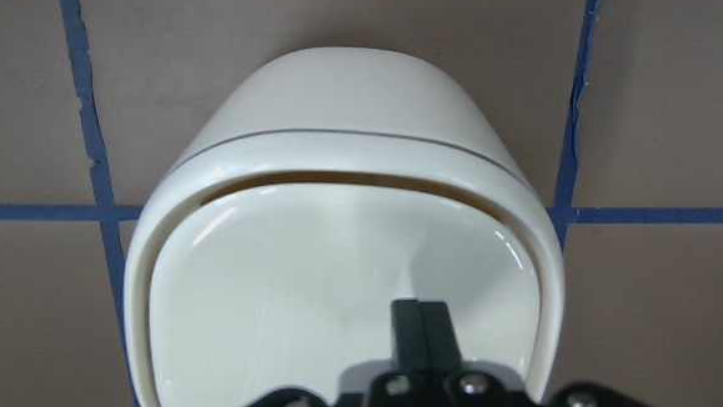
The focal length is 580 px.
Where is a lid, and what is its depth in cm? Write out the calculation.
Position in the image: (277, 280)
Endpoints: (148, 318), (530, 260)
Size in the image = √((530 - 148)² + (318 - 260)²) = 386 px
True size ≈ 10.9 cm
Distance from the camera = focal length × true size / size in the image = 580 × 10.9 / 386 = 16.4 cm
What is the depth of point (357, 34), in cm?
27.3
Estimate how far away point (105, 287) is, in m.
0.326
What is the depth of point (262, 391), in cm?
17.6
